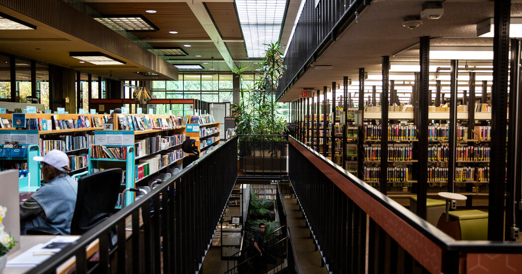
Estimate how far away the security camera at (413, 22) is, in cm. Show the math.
Endpoints: (402, 22), (422, 22)
Actual size ≈ 19.6 cm
Size in the image = 422 − 402 = 20 px
Focal length ≈ 350 px
Depth = focal length × actual size / size in the image = 350 × 19.6 / 20 = 343.0 cm
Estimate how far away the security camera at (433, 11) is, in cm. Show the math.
Endpoints: (420, 12), (443, 12)
Actual size ≈ 19.7 cm
Size in the image = 443 − 420 = 23 px
Depth = focal length × actual size / size in the image = 350 × 19.7 / 23 = 299.8 cm
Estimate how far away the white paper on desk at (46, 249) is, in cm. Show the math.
Endpoints: (6, 265), (78, 236)
Actual size ≈ 37.2 cm
Size in the image = √((78 − 6)² + (265 − 236)²) = 78 px
Depth = focal length × actual size / size in the image = 350 × 37.2 / 78 = 166.9 cm
